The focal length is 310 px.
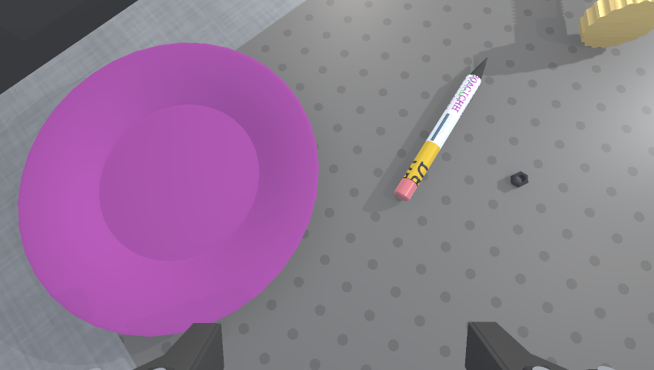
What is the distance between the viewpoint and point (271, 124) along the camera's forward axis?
0.762ft

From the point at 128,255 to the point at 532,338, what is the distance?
0.277 m

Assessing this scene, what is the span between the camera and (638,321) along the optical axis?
0.202 metres

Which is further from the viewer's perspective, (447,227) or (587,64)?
(587,64)

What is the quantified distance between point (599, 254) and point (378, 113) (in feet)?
0.594

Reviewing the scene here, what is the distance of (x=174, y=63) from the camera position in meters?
0.243

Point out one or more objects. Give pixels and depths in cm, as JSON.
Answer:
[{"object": "bolt", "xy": [623, 15], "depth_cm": 21.7}, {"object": "marker", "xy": [439, 134], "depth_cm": 22.4}, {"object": "nut", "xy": [523, 177], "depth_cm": 22.4}, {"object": "plate", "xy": [168, 189], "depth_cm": 23.1}]

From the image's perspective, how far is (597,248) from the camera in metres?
0.213

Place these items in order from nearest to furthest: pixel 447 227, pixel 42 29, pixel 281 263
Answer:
pixel 281 263
pixel 447 227
pixel 42 29

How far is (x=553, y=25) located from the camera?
10.06 inches

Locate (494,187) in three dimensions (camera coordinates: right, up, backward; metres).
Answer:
(0.121, -0.002, -0.226)

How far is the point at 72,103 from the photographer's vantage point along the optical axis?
0.773ft

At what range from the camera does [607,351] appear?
0.198m

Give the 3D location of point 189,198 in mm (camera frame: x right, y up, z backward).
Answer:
(-101, -10, -229)

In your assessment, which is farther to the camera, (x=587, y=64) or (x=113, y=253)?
(x=587, y=64)

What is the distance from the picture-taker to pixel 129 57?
0.793 feet

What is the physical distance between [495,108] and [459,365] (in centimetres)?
18.5
